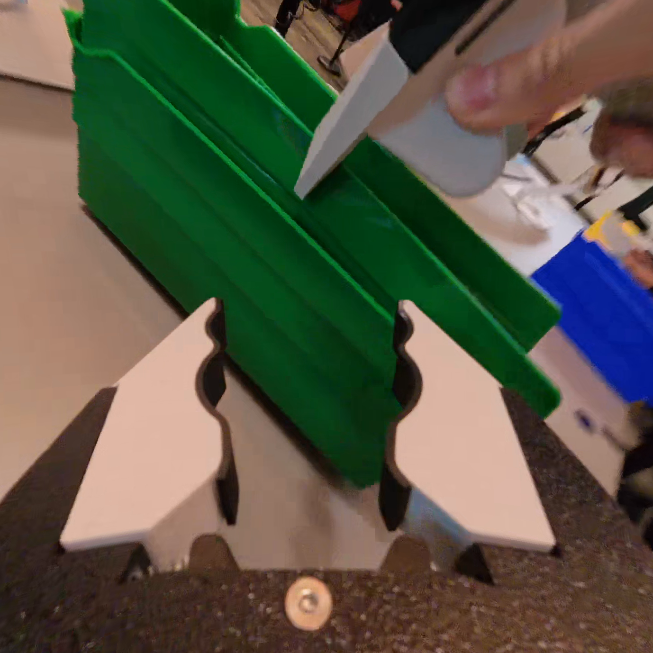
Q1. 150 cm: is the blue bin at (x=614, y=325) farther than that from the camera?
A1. no

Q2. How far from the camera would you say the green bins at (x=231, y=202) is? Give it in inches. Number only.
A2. 7.2

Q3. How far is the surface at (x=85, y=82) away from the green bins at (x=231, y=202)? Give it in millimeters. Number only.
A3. 103

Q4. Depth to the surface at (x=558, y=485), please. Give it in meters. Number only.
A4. 0.070

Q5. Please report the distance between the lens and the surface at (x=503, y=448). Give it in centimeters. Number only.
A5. 7.8

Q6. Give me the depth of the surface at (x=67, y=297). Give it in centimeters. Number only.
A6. 21.4

